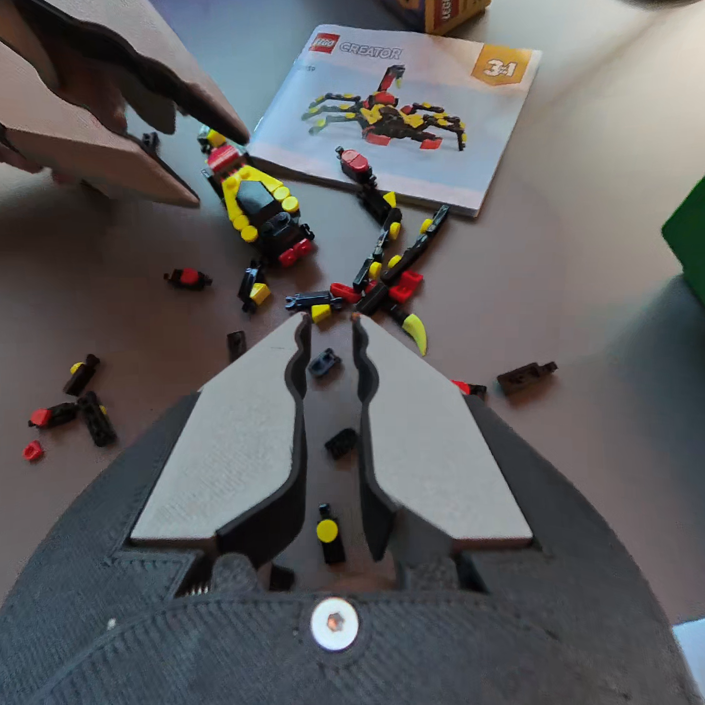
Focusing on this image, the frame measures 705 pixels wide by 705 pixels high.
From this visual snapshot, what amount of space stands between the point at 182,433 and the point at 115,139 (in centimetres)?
11.7

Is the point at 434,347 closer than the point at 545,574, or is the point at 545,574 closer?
the point at 545,574

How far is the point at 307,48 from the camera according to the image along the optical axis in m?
0.239

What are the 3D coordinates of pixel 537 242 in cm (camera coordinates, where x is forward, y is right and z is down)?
(18.2, 8.3, -5.0)

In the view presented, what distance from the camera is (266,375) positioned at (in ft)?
0.328

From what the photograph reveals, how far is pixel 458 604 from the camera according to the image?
0.172 feet

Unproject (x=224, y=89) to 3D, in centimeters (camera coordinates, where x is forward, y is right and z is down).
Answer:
(24.7, -8.2, -16.8)

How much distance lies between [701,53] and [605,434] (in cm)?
19.4

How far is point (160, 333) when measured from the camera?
0.198 metres

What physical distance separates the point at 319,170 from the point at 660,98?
166 millimetres

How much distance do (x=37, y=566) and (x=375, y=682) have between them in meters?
0.052

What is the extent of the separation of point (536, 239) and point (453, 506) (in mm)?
152

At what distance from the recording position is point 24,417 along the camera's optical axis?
0.639 ft

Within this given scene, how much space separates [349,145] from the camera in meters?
0.212

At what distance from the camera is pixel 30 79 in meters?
0.131

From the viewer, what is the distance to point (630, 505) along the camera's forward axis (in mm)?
145

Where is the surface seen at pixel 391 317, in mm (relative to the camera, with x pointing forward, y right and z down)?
(182, 17, -16)

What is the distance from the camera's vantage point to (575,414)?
0.515ft

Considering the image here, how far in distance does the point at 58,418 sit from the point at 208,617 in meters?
0.185
